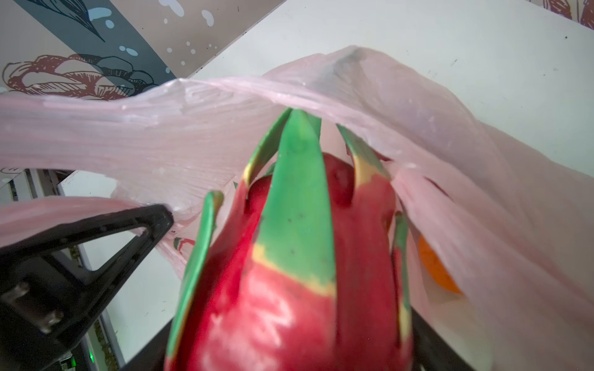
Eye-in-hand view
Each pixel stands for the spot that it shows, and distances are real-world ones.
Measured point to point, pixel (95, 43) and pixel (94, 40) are 4 mm apart.
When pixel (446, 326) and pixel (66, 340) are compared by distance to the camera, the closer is pixel (66, 340).
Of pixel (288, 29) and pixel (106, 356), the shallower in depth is pixel (106, 356).
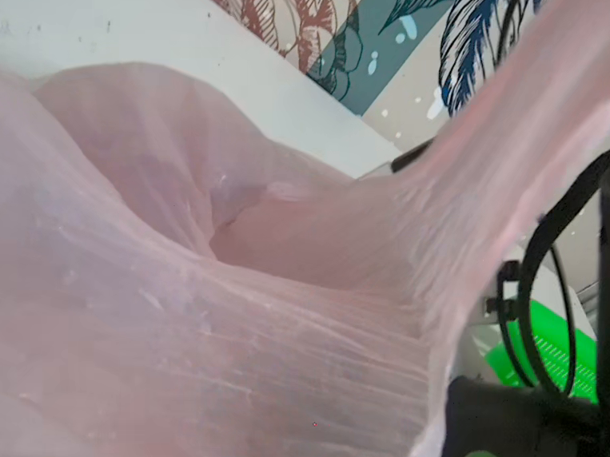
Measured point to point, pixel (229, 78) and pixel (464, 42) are 297 mm apart.
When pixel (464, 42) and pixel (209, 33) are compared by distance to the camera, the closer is pixel (209, 33).
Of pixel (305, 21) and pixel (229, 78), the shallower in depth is pixel (229, 78).
